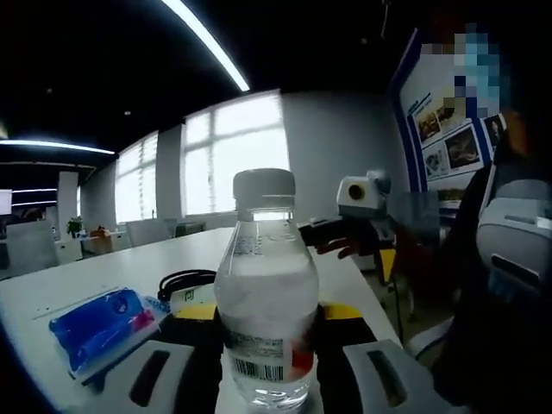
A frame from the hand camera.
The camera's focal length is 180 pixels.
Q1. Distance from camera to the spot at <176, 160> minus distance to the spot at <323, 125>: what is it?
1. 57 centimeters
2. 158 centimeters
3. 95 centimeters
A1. 1. 57 centimeters

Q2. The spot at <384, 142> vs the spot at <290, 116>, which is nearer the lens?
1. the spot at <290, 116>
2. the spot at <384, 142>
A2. 2. the spot at <384, 142>

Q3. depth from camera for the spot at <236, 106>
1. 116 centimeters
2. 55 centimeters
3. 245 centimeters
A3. 3. 245 centimeters

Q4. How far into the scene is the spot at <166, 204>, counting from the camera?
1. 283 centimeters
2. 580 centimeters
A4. 1. 283 centimeters

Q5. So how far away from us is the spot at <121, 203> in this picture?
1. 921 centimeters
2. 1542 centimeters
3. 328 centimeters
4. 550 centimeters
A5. 3. 328 centimeters

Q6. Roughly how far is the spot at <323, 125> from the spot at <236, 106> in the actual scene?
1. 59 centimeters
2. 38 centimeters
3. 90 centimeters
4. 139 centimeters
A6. 4. 139 centimeters

